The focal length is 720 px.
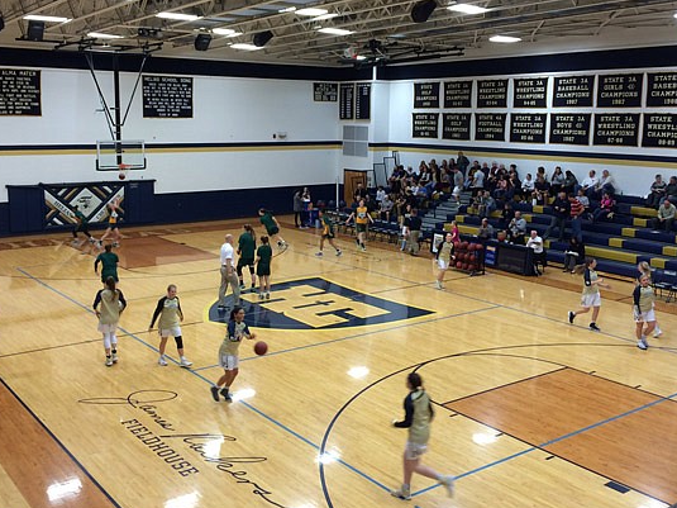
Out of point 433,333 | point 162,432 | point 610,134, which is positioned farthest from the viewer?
point 610,134

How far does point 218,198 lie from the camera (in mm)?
30639

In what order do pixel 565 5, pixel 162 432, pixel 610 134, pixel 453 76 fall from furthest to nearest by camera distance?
pixel 453 76
pixel 610 134
pixel 565 5
pixel 162 432

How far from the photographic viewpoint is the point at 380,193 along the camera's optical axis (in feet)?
94.7

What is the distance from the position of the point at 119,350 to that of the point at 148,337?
2.92 feet

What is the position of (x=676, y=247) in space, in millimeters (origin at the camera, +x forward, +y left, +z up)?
(20664, -9649, 189)

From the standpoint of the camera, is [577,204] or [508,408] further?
[577,204]

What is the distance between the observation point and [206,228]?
94.4 ft

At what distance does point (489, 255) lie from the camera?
869 inches

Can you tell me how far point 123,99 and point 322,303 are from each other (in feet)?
48.5

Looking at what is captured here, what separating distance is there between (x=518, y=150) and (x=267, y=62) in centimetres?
1155

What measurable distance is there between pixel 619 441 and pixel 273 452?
4.70 metres

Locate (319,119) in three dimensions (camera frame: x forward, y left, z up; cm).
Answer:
(3341, 90, 631)

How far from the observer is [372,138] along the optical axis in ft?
107

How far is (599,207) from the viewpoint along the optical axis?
23295mm

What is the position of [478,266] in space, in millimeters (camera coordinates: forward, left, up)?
(21233, -4141, -367)

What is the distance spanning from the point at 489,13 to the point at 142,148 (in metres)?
14.2

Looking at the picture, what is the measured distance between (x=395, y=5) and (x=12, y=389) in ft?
44.8

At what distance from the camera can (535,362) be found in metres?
13.2

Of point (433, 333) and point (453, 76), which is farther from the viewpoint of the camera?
point (453, 76)

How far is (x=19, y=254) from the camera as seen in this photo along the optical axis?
22637 mm

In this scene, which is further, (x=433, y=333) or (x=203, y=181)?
(x=203, y=181)

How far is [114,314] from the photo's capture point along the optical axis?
39.8 ft
